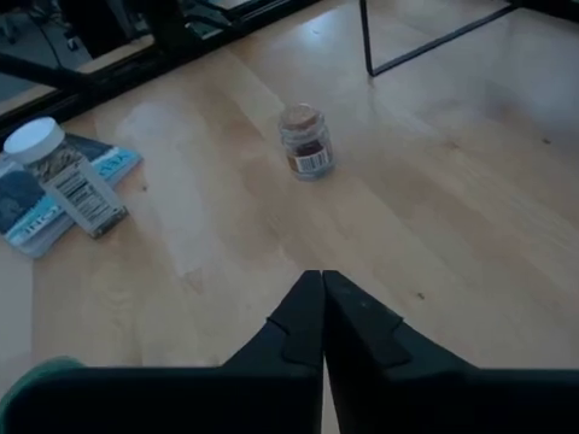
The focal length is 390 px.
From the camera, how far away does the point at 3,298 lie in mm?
353

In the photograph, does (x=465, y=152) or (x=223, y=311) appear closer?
(x=223, y=311)

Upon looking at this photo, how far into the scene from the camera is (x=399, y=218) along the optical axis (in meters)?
0.304

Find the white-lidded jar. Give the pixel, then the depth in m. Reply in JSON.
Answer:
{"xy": [64, 175], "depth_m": 0.326}

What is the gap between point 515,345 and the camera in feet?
0.739

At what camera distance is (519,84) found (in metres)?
0.371

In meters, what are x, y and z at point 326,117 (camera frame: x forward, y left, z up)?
(0.411, -0.038, 0.104)

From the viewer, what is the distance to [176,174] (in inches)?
16.15

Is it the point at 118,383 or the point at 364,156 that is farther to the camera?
the point at 364,156

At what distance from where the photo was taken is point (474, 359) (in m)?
0.226

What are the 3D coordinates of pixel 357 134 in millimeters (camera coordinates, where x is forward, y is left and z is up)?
(381, -66, 80)

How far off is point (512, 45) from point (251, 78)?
300mm

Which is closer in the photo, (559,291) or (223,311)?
(559,291)

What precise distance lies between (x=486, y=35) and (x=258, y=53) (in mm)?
287

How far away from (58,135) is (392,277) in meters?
0.285

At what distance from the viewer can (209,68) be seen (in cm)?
55.6

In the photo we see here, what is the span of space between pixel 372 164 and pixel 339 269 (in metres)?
0.112

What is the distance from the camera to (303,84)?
1.518ft
